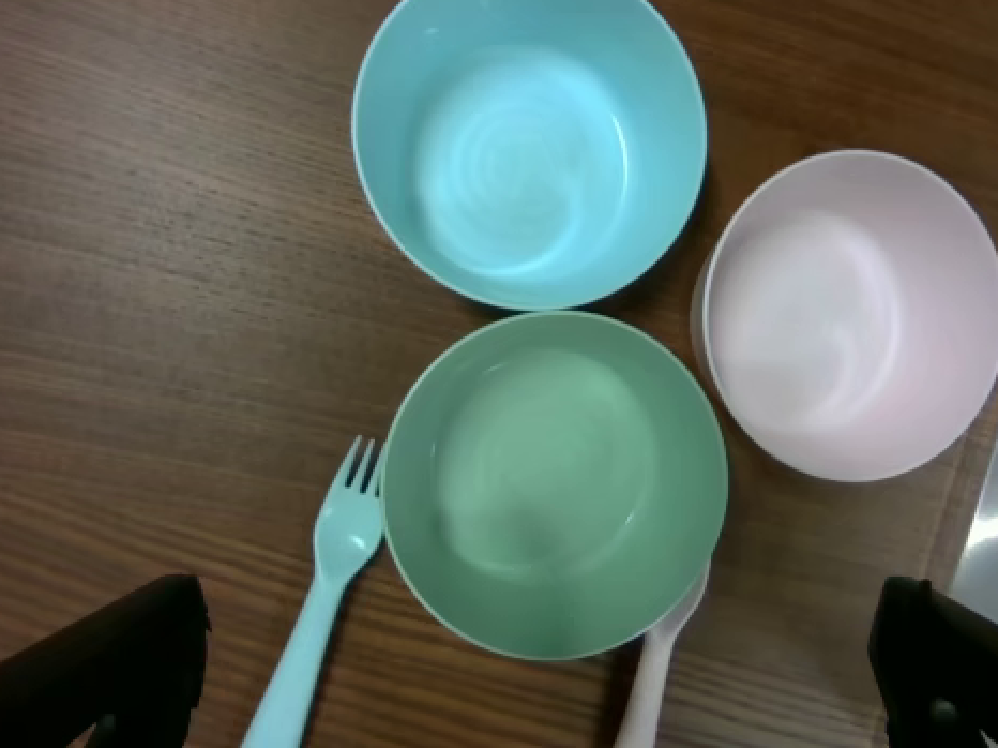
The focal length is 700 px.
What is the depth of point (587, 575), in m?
0.275
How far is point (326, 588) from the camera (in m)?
0.264
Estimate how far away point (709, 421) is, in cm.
24.2
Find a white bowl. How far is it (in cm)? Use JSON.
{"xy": [849, 320], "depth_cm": 29.5}
